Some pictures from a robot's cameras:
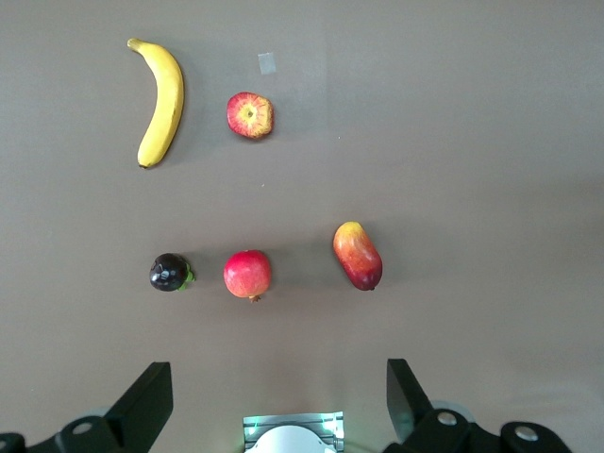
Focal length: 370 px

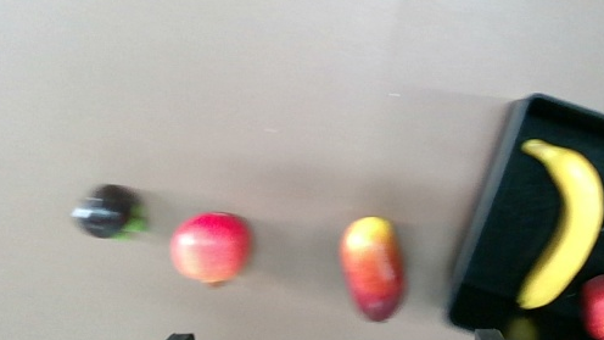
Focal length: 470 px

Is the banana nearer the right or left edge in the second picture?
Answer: Right.
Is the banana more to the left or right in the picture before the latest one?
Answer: Left.
